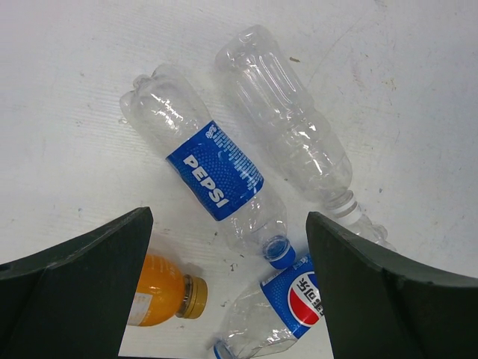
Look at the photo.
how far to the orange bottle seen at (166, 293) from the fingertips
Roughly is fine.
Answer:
Right now, the orange bottle seen at (166, 293) is 15 cm from the gripper tips.
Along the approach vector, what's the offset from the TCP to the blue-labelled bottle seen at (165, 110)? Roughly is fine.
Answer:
Looking down the gripper's axis, the fingertips are behind the blue-labelled bottle seen at (165, 110) by 12 cm.
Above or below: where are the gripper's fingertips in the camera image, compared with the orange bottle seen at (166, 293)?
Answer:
The gripper's fingertips appear above the orange bottle seen at (166, 293) in the camera image.
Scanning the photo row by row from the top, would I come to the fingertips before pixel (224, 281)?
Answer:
Yes.
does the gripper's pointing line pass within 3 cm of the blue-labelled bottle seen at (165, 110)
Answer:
no
